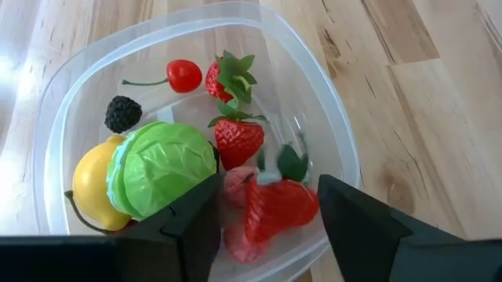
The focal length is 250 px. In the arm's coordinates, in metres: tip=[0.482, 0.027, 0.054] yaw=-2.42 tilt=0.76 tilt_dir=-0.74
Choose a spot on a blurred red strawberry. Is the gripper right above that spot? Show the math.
Blurred red strawberry: pixel (279, 207)
Spot straight below the gripper: (277, 194)
Gap right in the image ≈ 0.001 m
Gap up in the image ≈ -0.006 m
Image right, in the arm's axes = (cos(yaw), sin(yaw)) = (cos(-2.42), sin(-2.42)) = (-0.751, -0.661)
Image up, in the arm's axes = (-sin(yaw), cos(yaw)) = (0.661, -0.751)
Move = gap right · image right + gap up · image up = 0.001 · (-0.751, -0.661) + (-0.006) · (0.661, -0.751) = (-0.005, 0.004) m
Goal = tip + move = (0.482, 0.027) + (-0.005, 0.004) = (0.477, 0.031) m
Distance to move = √((-0.005)² + 0.004²) = 0.006 m
Lined up (within 0.02 m)? 0.006 < 0.02, so yes
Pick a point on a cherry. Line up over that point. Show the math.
Cherry: pixel (184, 74)
Spot straight below the gripper: (277, 194)
Gap right in the image ≈ -0.063 m
Gap up in the image ≈ 0.092 m
Image right, in the arm's axes = (cos(yaw), sin(yaw)) = (cos(-2.42), sin(-2.42)) = (-0.751, -0.661)
Image up, in the arm's axes = (-sin(yaw), cos(yaw)) = (0.661, -0.751)
Move = gap right · image right + gap up · image up = -0.063 · (-0.751, -0.661) + 0.092 · (0.661, -0.751) = (0.108, -0.027) m
Goal = tip + move = (0.482, 0.027) + (0.108, -0.027) = (0.590, 0.000) m
Distance to move = √(0.108² + (-0.027)²) = 0.111 m
Already lined up (within 0.02 m)? 0.111 ≥ 0.02, so no
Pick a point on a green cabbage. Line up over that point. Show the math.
Green cabbage: pixel (161, 169)
Spot straight below the gripper: (277, 194)
Gap right in the image ≈ -0.052 m
Gap up in the image ≈ 0.008 m
Image right, in the arm's axes = (cos(yaw), sin(yaw)) = (cos(-2.42), sin(-2.42)) = (-0.751, -0.661)
Image up, in the arm's axes = (-sin(yaw), cos(yaw)) = (0.661, -0.751)
Move = gap right · image right + gap up · image up = -0.052 · (-0.751, -0.661) + 0.008 · (0.661, -0.751) = (0.044, 0.028) m
Goal = tip + move = (0.482, 0.027) + (0.044, 0.028) = (0.526, 0.055) m
Distance to move = √(0.044² + 0.028²) = 0.052 m
Already lined up (within 0.02 m)? 0.052 ≥ 0.02, so no
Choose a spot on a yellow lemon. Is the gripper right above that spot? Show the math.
Yellow lemon: pixel (89, 188)
Spot straight below the gripper: (277, 194)
Gap right in the image ≈ -0.102 m
Gap up in the image ≈ 0.006 m
Image right, in the arm's axes = (cos(yaw), sin(yaw)) = (cos(-2.42), sin(-2.42)) = (-0.751, -0.661)
Image up, in the arm's axes = (-sin(yaw), cos(yaw)) = (0.661, -0.751)
Move = gap right · image right + gap up · image up = -0.102 · (-0.751, -0.661) + 0.006 · (0.661, -0.751) = (0.081, 0.063) m
Goal = tip + move = (0.482, 0.027) + (0.081, 0.063) = (0.563, 0.090) m
Distance to move = √(0.081² + 0.063²) = 0.103 m
Lined up (within 0.02 m)? 0.103 ≥ 0.02, so no
